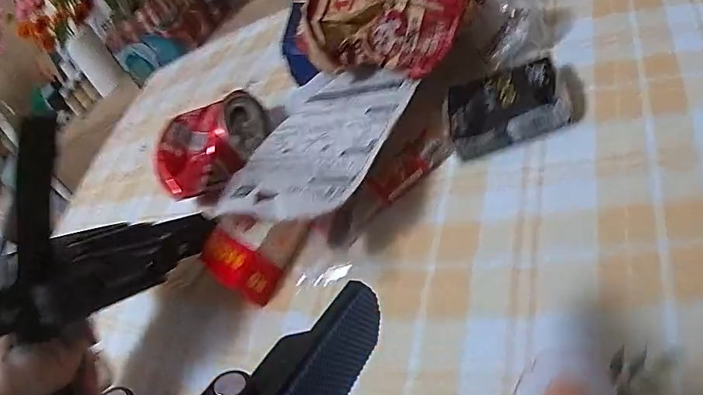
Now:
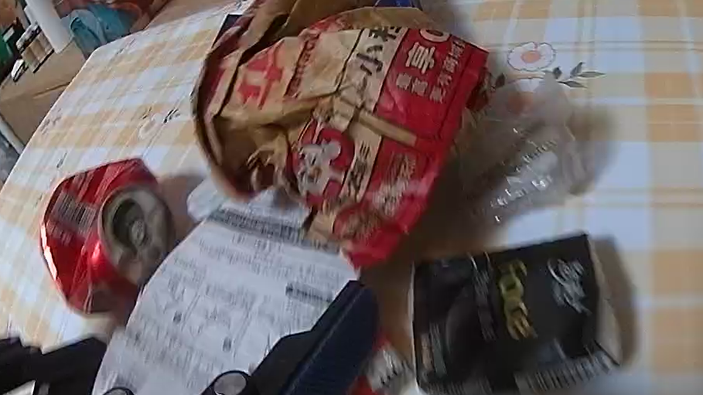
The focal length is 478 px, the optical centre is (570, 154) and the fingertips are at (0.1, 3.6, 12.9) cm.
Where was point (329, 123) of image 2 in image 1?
[393, 8]
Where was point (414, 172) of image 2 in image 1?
[444, 27]
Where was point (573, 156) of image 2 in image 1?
[544, 29]
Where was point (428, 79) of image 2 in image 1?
out of view
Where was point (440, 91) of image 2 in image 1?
out of view
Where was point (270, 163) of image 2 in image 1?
[353, 45]
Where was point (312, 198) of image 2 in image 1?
[383, 54]
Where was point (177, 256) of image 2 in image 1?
[282, 127]
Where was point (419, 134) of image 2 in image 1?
[445, 4]
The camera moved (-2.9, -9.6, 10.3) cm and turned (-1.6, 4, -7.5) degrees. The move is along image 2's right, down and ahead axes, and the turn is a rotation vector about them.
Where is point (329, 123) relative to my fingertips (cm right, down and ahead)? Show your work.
Same point in image 1: (393, 8)
Lens distortion: too large to triangulate
Depth by eye ≈ 14.3 cm
Right of the camera ≈ -8.0 cm
Down from the camera ≈ -1.0 cm
Offset = (right, down, depth) − fingertips = (-8.0, -1.0, 14.3) − (0.1, 3.6, 12.9) = (-8.1, -4.6, 1.4) cm
Between the fingers? no
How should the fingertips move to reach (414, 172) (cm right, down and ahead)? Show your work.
Same point in image 1: (444, 27)
Lens distortion: too large to triangulate
Depth by eye ≈ 14.8 cm
Right of the camera ≈ -5.0 cm
Down from the camera ≈ 0.6 cm
Offset = (right, down, depth) − fingertips = (-5.0, 0.6, 14.8) − (0.1, 3.6, 12.9) = (-5.1, -3.0, 1.9) cm
Between the fingers? no
